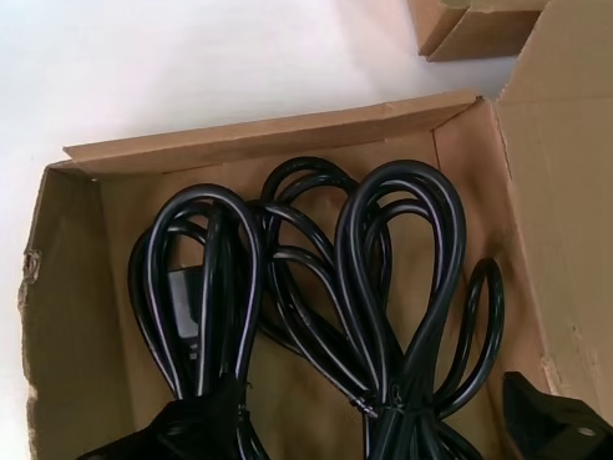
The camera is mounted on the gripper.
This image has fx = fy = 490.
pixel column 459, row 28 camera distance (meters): 0.235
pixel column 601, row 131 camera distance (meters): 0.236
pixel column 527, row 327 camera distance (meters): 0.219
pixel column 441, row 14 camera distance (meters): 0.228
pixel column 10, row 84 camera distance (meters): 0.240
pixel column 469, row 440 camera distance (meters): 0.253
